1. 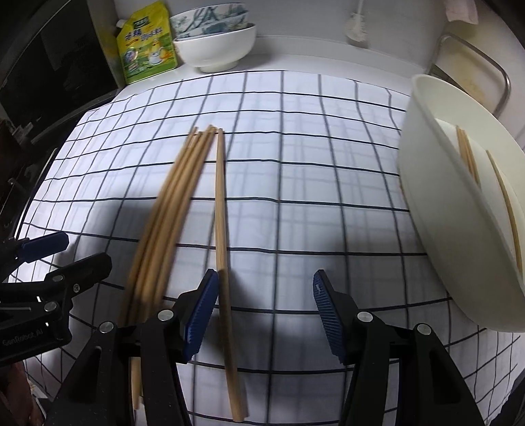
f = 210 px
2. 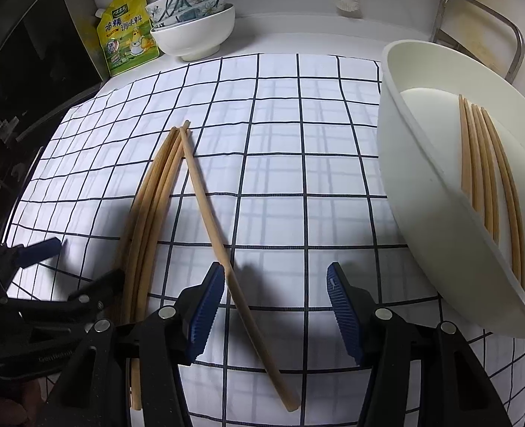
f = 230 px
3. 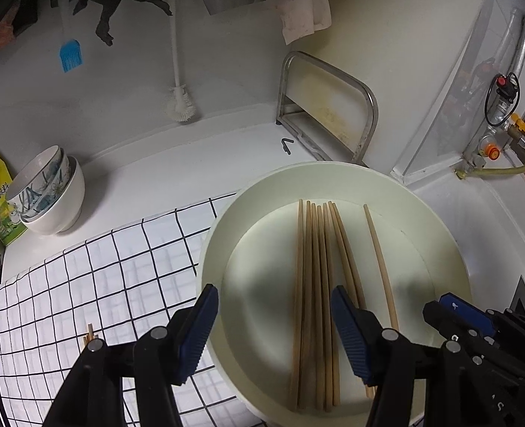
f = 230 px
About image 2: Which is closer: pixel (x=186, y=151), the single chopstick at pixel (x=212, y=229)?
the single chopstick at pixel (x=212, y=229)
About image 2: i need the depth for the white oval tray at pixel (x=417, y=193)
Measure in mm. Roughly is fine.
94 mm
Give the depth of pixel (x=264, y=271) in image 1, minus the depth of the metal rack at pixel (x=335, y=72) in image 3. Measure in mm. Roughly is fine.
-123 mm
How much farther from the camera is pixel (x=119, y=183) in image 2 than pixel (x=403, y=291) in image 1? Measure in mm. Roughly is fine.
73 mm
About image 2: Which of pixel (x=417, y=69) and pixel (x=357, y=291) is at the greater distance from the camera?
pixel (x=417, y=69)
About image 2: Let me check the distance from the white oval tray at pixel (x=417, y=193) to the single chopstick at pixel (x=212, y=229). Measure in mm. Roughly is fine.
127 mm
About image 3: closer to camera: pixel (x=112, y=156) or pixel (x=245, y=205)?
pixel (x=245, y=205)
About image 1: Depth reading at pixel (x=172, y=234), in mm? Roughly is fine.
142 mm
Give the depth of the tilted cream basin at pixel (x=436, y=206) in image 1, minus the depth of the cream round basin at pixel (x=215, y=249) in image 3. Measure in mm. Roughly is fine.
-105 mm
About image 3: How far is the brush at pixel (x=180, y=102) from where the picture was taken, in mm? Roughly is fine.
328 mm
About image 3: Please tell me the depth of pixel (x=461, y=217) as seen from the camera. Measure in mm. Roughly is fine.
339 mm
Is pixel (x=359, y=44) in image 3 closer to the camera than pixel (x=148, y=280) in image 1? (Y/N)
N
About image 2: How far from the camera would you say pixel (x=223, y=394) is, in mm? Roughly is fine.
106 mm
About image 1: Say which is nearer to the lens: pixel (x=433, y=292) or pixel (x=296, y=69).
pixel (x=433, y=292)
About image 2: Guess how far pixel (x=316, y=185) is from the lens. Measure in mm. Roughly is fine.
164 mm
